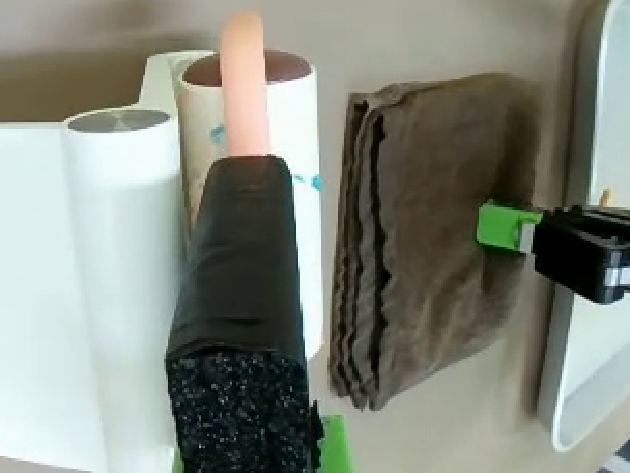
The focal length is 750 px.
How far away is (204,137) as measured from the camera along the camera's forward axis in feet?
0.58

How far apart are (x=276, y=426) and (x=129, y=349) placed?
0.07 metres

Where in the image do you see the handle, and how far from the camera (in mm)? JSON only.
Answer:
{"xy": [241, 345], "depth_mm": 99}

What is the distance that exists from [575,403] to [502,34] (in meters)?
0.35

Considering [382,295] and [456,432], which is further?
[456,432]

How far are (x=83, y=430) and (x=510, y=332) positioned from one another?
0.37 meters

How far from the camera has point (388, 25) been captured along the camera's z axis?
33.8 cm

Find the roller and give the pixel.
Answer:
(282,148)

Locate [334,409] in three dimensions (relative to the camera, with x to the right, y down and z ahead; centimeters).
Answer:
(1.1, 9.0, 38.4)

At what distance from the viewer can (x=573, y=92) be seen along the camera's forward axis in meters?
0.48

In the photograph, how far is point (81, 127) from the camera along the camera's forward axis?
0.499ft

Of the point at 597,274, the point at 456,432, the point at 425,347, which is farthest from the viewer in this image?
the point at 456,432

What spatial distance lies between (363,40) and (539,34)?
0.537ft

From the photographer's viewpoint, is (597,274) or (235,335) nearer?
(235,335)

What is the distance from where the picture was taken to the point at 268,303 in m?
0.11

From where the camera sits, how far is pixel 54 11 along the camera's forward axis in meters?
0.22

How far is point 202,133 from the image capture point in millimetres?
177

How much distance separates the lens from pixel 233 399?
100 millimetres

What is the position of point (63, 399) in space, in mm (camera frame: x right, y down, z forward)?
(-68, 44, 192)
